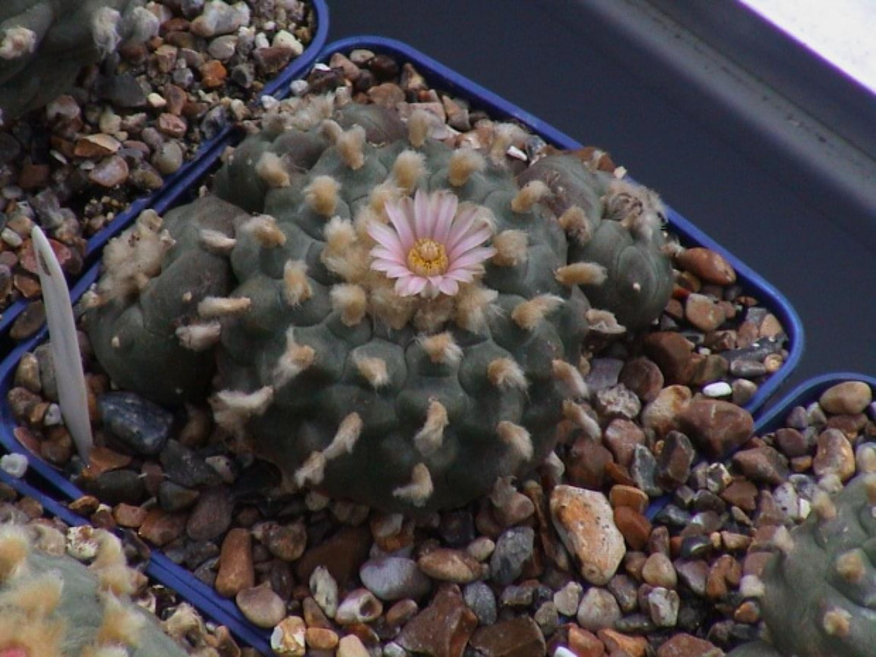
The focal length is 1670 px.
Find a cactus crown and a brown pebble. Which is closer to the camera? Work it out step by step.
Cactus crown: pixel (380, 301), depth ≈ 27.5 cm
Brown pebble: pixel (336, 554), depth ≈ 30.5 cm
Depths: 27.5 < 30.5
Closer: cactus crown
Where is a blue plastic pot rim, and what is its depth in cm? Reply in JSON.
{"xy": [567, 141], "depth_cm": 36.6}
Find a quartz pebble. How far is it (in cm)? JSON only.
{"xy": [588, 531], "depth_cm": 31.0}
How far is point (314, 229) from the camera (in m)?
0.29
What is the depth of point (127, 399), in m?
0.32
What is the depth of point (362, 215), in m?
0.28
